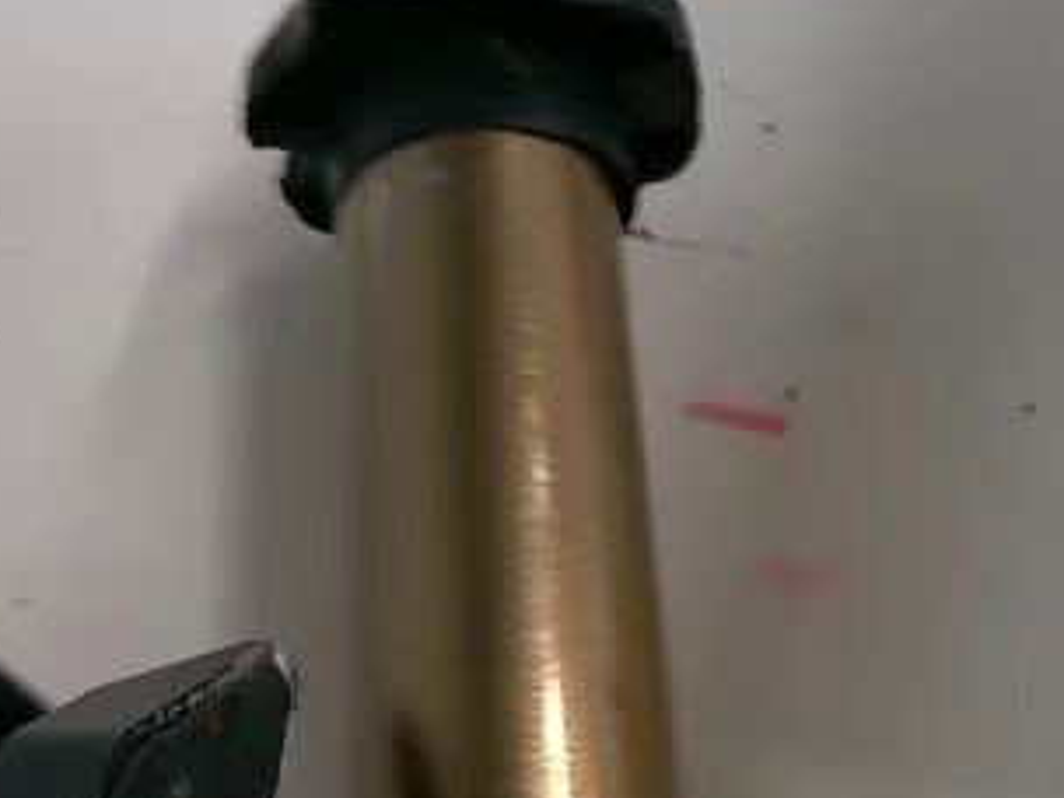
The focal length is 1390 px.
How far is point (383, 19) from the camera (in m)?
0.136
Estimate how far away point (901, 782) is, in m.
0.130
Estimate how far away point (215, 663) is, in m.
0.094
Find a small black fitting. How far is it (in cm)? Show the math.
Position in the image: (481, 26)
Edges: (248, 83), (696, 68)
Apparent size = sqrt((696 - 248)^2 + (83 - 68)^2) = 448 px
Actual size: about 4.6 cm
Distance = focal length * actual size / apparent size = 1390 * 4.6 / 448 = 14.3 cm
